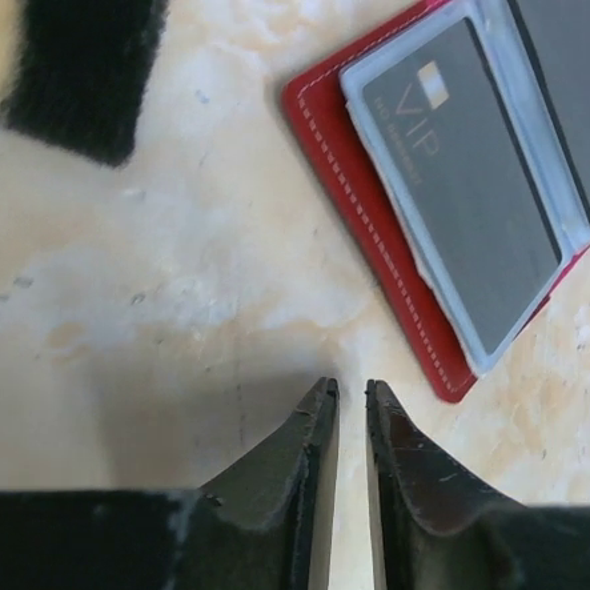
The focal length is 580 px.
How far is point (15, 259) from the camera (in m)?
0.111
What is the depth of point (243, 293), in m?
0.139
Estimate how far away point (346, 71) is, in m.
0.138
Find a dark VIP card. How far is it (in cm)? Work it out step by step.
Location: (434, 100)
Edge pixels: (410, 53), (517, 327)
Size in the image = √((517 − 410)² + (327 − 53)²) = 294 px
Physical size ≈ 8.7 cm
Depth = focal length × physical size ÷ size in the image = 580 × 8.7 ÷ 294 = 17.2 cm
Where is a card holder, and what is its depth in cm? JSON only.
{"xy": [312, 96], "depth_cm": 13.8}
